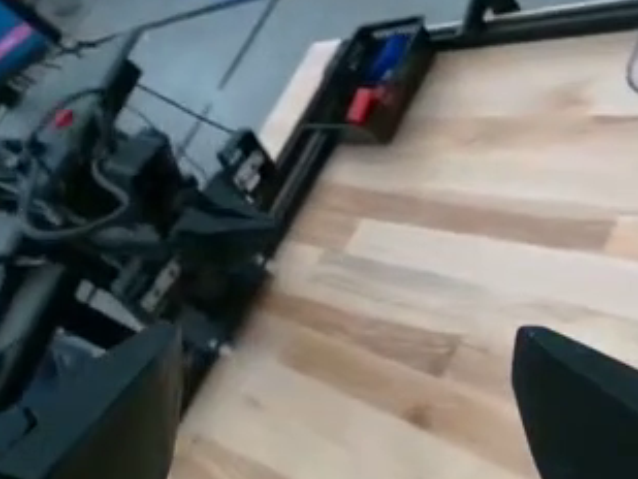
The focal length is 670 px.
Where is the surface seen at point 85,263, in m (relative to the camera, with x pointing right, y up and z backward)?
(-0.392, -0.040, -1.112)

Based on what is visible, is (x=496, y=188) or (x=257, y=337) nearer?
(x=496, y=188)

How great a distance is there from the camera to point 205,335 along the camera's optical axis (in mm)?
760

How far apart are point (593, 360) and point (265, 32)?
139.38 inches

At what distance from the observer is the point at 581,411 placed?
88 millimetres

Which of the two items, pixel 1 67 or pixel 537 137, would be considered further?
pixel 1 67

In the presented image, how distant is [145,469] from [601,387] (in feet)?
0.192

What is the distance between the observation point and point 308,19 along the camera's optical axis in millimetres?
3193

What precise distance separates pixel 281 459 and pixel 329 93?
433mm

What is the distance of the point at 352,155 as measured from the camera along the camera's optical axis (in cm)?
80.6

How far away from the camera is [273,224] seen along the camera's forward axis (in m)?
0.495

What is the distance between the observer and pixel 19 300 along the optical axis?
1079 millimetres

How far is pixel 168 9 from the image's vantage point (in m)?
4.750

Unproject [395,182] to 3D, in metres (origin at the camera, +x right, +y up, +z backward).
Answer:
(0.081, 0.061, -0.729)

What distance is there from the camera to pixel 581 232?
0.547m

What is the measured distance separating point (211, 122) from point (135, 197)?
2793 millimetres

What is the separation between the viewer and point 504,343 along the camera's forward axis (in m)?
0.539

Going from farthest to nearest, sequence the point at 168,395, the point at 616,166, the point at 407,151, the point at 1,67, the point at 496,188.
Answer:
the point at 1,67 → the point at 407,151 → the point at 496,188 → the point at 616,166 → the point at 168,395

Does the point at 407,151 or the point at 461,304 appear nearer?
the point at 461,304

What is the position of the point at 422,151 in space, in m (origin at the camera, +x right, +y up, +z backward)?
(0.109, 0.094, -0.725)

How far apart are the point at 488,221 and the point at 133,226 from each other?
31.4 centimetres

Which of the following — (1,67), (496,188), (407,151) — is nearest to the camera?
(496,188)

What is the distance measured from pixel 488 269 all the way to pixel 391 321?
101 mm
